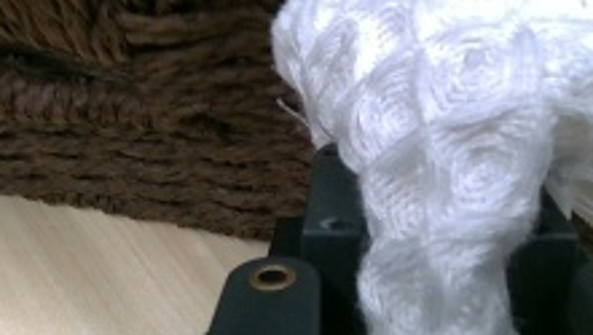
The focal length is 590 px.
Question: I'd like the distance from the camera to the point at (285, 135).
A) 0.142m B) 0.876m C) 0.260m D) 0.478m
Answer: A

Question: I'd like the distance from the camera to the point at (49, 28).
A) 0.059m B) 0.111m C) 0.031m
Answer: B

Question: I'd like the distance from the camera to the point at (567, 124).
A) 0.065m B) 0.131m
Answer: A

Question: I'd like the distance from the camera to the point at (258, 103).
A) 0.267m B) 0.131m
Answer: B

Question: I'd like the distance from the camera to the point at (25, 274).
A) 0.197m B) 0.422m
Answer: A

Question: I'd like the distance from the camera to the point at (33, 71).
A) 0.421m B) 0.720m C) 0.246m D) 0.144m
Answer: D

